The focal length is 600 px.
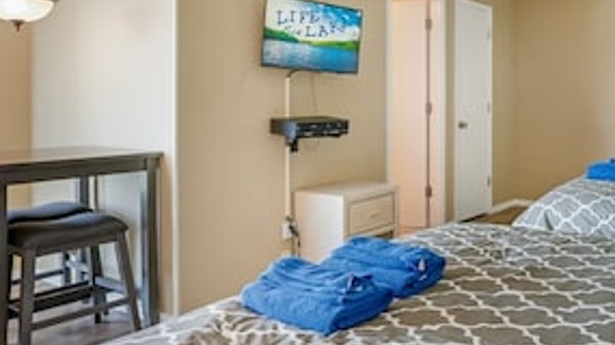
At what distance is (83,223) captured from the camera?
3150 millimetres

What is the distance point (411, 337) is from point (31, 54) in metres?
3.82

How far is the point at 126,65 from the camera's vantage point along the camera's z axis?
3606 mm

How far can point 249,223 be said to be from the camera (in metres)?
3.67

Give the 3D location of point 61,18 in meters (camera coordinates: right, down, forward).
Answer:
(-1.45, -0.97, 4.10)

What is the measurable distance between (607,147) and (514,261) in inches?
159

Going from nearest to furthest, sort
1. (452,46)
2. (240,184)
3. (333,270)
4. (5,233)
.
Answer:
1. (333,270)
2. (5,233)
3. (240,184)
4. (452,46)

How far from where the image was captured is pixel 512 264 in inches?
73.6

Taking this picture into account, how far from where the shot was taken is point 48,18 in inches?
167

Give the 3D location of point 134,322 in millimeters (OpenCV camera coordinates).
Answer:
(-795, 721, 3353)

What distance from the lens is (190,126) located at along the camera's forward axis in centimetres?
336

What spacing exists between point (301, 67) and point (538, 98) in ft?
10.2

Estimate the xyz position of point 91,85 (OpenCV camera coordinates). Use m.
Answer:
(-1.20, -0.53, 3.89)

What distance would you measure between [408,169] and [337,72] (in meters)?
1.69

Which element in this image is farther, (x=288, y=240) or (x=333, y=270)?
(x=288, y=240)

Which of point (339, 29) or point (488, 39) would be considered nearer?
point (339, 29)

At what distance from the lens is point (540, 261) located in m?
1.87

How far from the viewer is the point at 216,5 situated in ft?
11.2

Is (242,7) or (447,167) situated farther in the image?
(447,167)

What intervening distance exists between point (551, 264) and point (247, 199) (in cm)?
211

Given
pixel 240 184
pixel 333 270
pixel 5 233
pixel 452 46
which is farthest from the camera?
pixel 452 46

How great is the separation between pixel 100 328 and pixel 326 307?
2.41 m

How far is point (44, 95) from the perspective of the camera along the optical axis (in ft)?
14.2
